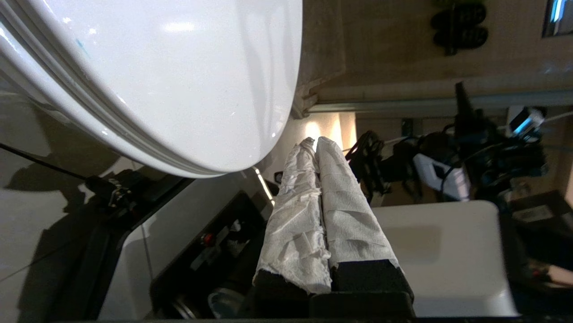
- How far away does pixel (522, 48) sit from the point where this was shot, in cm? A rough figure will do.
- About 117 centimeters.
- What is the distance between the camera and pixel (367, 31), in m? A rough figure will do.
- About 1.43 meters.
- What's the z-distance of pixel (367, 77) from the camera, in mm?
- About 1495 millimeters.
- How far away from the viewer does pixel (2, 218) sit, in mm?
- About 477 millimeters.
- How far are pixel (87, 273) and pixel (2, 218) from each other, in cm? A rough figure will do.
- About 20 centimeters.
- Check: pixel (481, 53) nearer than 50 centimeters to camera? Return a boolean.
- False
